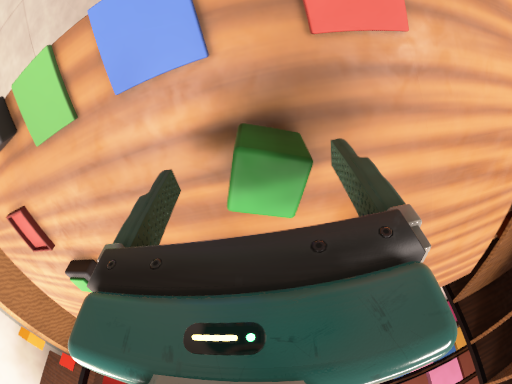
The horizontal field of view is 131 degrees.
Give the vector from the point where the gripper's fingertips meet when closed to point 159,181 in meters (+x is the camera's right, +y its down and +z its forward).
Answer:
(-0.060, 0.011, -0.013)

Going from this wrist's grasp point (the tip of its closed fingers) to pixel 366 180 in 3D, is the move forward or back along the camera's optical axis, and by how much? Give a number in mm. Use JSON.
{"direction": "back", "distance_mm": 54}

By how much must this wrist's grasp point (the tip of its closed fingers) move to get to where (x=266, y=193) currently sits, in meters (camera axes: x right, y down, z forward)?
(0.011, 0.019, 0.009)

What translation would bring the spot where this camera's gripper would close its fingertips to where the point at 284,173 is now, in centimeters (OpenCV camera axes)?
(2.3, 0.5, -0.1)

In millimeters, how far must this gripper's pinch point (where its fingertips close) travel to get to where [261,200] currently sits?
28

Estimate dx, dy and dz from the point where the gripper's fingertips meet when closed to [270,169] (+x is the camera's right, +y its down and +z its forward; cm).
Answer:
(1.3, 0.3, -0.3)

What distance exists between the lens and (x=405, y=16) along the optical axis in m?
0.114

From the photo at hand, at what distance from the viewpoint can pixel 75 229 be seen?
267 mm

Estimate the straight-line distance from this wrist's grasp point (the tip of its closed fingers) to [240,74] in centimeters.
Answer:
7.6

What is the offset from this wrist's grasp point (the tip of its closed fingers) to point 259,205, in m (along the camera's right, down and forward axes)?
(0.006, 0.028, 0.015)

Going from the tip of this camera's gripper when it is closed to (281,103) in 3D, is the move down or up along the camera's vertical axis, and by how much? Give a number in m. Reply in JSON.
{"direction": "up", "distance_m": 0.055}

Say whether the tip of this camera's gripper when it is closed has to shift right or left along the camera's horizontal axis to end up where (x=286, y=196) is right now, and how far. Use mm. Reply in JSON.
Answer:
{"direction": "right", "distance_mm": 26}

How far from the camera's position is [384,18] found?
0.390ft

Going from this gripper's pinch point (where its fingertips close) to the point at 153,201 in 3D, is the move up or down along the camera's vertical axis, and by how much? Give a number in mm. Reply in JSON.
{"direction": "down", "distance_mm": 23}

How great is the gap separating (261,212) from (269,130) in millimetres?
66

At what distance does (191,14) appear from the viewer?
123mm

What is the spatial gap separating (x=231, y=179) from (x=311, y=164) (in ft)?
0.183

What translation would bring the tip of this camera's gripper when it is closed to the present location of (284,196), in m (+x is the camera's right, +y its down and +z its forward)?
(0.024, 0.021, 0.010)

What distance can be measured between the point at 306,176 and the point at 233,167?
5.1 cm

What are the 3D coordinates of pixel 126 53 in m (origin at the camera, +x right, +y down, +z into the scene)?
(-0.105, -0.112, 0.136)
